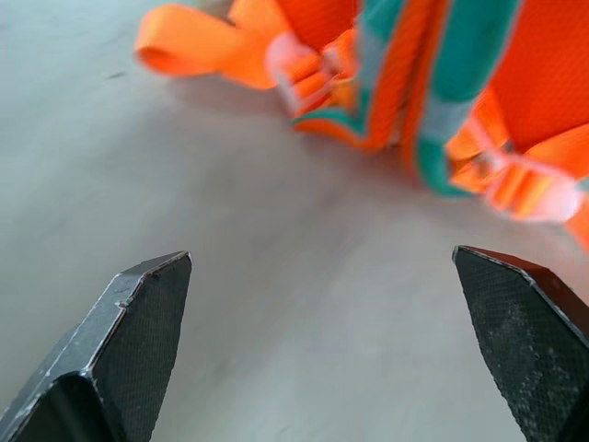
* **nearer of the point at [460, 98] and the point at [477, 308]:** point at [477, 308]
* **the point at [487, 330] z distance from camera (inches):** 3.4
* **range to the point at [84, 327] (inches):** 2.5
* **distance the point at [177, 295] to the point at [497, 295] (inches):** 3.0
